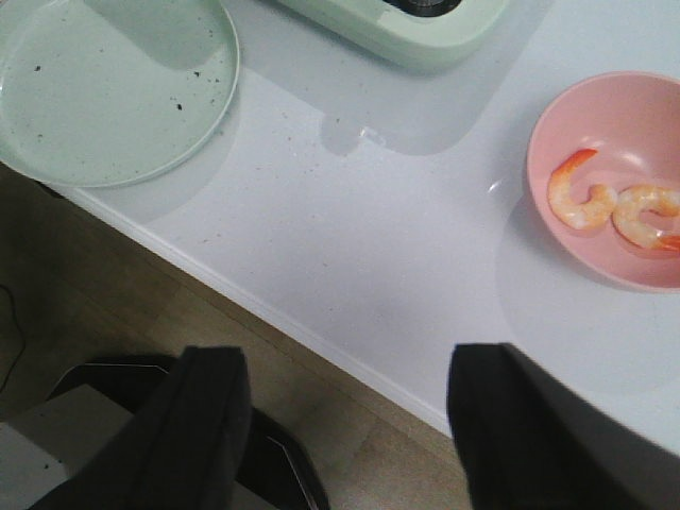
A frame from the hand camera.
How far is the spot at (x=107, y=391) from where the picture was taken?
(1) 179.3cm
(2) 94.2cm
2
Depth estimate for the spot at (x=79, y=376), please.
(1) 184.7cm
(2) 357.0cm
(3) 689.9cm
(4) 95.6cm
4
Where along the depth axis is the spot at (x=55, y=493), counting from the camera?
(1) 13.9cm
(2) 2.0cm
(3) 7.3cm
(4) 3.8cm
3
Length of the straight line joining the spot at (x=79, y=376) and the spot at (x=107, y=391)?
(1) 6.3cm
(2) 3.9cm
1
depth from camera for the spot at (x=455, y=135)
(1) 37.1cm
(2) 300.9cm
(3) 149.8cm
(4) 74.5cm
1
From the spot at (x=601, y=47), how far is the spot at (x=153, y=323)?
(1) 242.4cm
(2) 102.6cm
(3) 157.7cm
2
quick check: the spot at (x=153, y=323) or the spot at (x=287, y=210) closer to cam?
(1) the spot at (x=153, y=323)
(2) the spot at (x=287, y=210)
2
